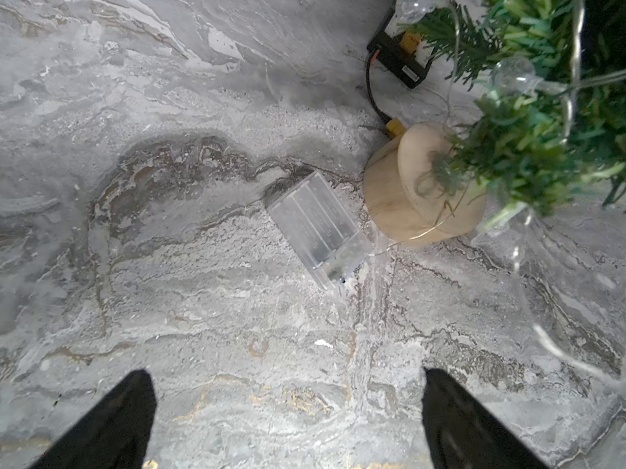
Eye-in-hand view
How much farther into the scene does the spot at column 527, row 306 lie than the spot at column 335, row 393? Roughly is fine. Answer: around 11cm
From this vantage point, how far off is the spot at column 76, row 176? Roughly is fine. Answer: around 21cm
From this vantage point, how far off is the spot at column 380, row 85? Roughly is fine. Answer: around 34cm
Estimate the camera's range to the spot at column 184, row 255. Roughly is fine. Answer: around 23cm
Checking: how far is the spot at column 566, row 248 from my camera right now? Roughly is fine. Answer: around 41cm
